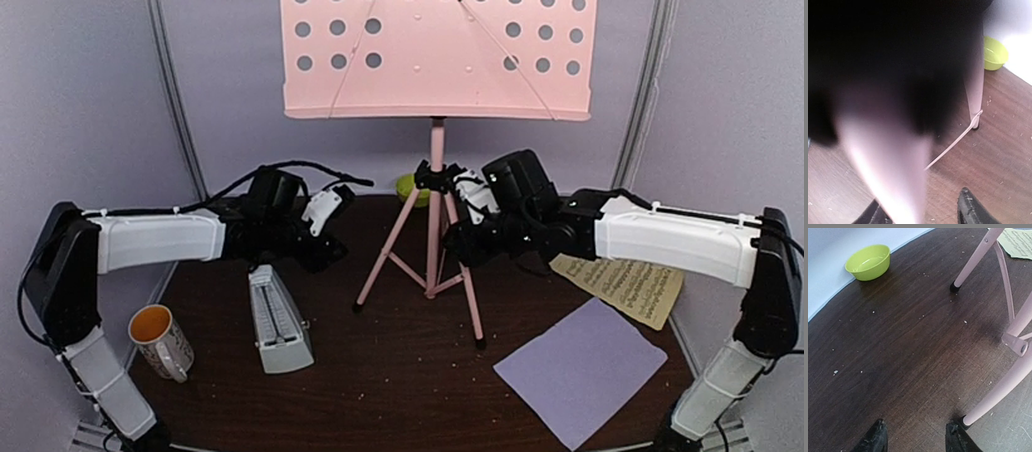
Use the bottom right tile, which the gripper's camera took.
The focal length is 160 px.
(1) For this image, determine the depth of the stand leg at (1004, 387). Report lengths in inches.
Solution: 4
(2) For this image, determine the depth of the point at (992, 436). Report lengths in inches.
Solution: 7
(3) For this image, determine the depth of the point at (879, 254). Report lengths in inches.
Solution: 14
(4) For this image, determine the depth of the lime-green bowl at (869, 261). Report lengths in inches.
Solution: 14
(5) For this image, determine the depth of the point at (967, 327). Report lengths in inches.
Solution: 11
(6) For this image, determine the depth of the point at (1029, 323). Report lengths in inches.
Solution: 10
